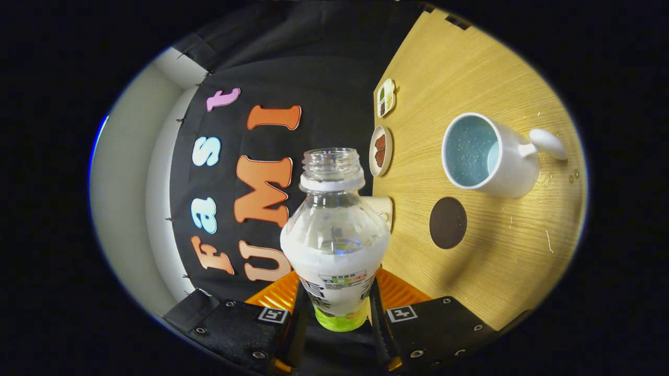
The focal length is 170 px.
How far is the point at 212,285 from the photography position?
2.393ft

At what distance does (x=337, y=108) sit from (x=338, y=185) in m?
0.80

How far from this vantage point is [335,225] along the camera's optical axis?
8.1 cm

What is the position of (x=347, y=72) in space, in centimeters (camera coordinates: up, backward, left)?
(78.3, -71.6, -4.6)

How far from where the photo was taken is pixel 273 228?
72.5cm

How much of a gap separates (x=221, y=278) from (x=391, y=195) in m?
1.06

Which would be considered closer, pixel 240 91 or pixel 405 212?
pixel 405 212

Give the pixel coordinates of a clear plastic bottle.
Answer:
(334, 229)

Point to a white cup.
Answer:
(488, 156)

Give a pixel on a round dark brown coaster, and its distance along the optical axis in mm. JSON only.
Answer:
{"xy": [447, 222], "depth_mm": 238}

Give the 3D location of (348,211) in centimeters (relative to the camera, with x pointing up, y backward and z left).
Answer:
(-1.0, -8.5, -0.5)

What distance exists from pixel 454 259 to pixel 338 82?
968mm

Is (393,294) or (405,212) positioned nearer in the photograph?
(393,294)

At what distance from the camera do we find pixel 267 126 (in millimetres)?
712

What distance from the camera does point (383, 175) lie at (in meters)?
0.57

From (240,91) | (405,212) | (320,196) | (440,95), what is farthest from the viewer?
(240,91)

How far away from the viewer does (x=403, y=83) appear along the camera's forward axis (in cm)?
38.6

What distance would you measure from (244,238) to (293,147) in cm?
55.7

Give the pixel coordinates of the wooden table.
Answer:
(501,251)

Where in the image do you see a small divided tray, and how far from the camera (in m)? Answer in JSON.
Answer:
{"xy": [385, 97], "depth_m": 0.514}

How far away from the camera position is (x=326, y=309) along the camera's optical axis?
0.348 feet

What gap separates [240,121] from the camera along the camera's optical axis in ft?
2.31
